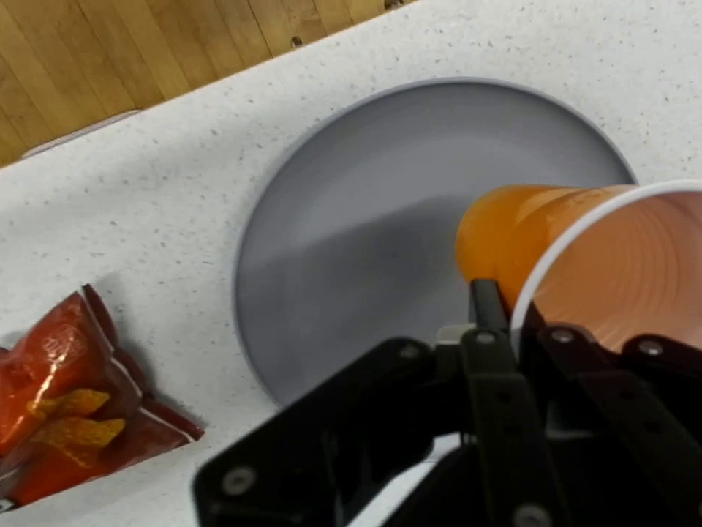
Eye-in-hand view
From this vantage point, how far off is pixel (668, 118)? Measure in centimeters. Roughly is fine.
31 centimeters
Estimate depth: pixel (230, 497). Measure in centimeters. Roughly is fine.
8 centimeters
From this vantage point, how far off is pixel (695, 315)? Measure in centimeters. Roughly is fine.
18 centimeters
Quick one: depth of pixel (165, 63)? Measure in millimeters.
1075 millimeters
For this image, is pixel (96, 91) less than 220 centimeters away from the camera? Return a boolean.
true
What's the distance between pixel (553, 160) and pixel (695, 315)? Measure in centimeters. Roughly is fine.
15 centimeters
